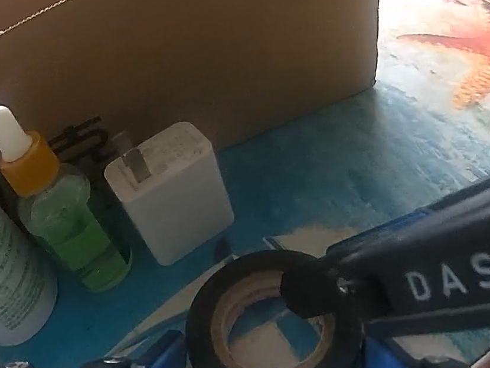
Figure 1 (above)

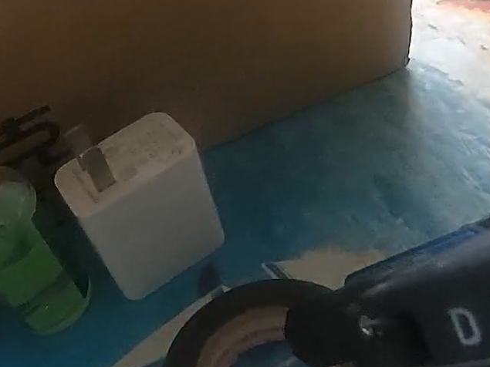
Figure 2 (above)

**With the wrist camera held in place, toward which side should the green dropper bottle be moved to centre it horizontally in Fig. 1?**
right

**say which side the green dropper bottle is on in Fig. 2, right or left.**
left

